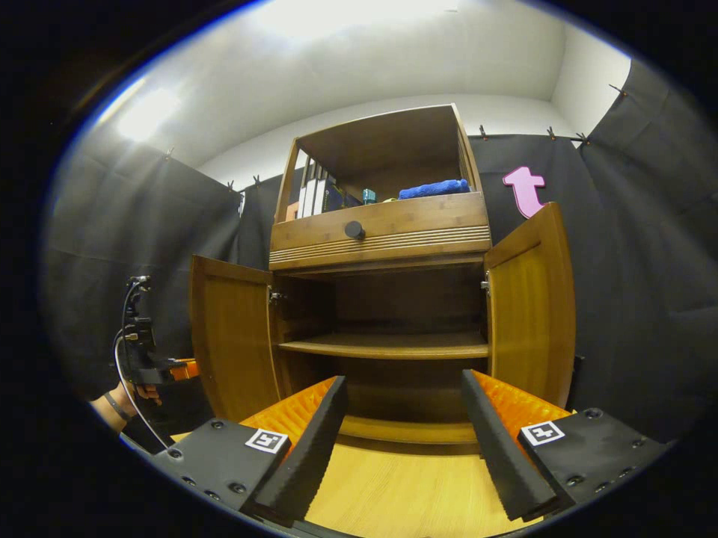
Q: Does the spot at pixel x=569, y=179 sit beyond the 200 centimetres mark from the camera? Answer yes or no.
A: no
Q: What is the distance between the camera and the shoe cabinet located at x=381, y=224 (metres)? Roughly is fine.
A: Depth: 0.55 metres.
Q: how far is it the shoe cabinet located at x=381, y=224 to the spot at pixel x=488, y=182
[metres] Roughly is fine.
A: About 0.64 metres.
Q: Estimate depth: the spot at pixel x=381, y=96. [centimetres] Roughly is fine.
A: It's 183 centimetres away.
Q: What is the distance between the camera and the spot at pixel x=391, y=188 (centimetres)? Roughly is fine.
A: It's about 100 centimetres away.
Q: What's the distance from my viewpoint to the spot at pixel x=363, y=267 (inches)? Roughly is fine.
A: The spot at pixel x=363, y=267 sits about 22 inches away.
